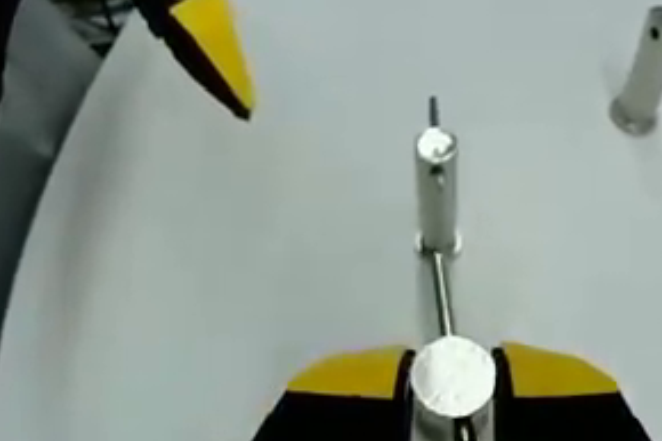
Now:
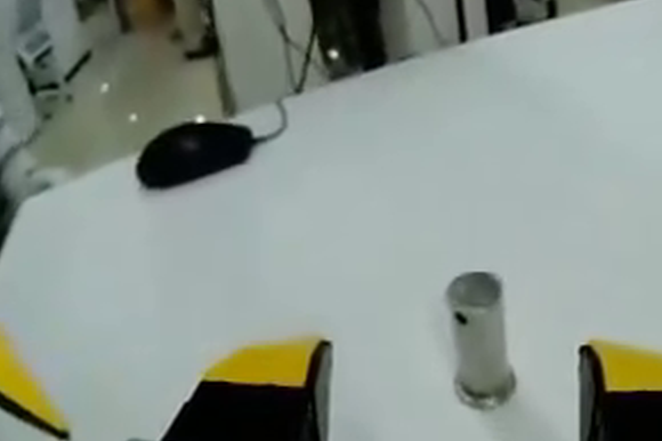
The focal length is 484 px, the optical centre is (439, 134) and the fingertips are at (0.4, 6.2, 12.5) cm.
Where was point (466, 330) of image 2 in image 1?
[653, 46]
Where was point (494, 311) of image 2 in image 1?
out of view
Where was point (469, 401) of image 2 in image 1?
[619, 122]
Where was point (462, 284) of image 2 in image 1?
[660, 11]
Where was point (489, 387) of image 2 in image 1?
[640, 115]
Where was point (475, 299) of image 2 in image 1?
out of view
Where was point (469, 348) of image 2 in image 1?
[642, 69]
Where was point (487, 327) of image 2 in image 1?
out of view
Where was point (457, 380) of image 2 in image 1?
[615, 101]
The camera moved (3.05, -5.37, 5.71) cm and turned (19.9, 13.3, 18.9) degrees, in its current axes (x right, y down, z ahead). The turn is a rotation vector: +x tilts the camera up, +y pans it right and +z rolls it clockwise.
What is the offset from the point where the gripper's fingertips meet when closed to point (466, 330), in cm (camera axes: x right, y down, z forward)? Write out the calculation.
In image 1: (653, 46)
Lens distortion: too large to triangulate
Depth by eye ≈ 15.4 cm
Right of the camera ≈ 0.9 cm
Down from the camera ≈ 6.6 cm
From the fingertips = (right, down, depth) - fingertips = (0.9, 6.6, 15.4) - (0.4, 6.2, 12.5) = (0.5, 0.4, 2.9) cm
If I closed now, would that point be between the fingertips? no
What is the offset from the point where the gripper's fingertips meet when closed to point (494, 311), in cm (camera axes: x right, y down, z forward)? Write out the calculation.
In image 1: out of view, so can't triangulate
Depth by eye ≈ 15.1 cm
Right of the camera ≈ 1.8 cm
Down from the camera ≈ 5.8 cm
From the fingertips = (right, down, depth) - fingertips = (1.8, 5.8, 15.1) - (0.4, 6.2, 12.5) = (1.4, -0.4, 2.6) cm
If I closed now, would that point be between the fingertips? no
